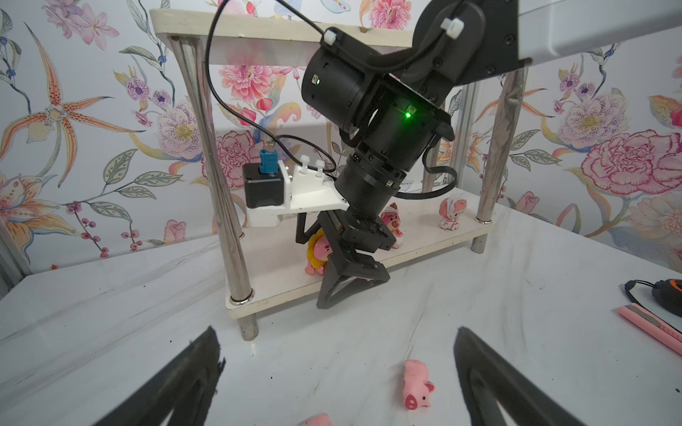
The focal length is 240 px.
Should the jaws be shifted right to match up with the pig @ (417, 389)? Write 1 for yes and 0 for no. 1
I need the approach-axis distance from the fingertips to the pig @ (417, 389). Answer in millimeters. 79 mm.
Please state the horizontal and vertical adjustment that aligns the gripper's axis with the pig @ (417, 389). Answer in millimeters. Right: 84 mm / down: 180 mm.
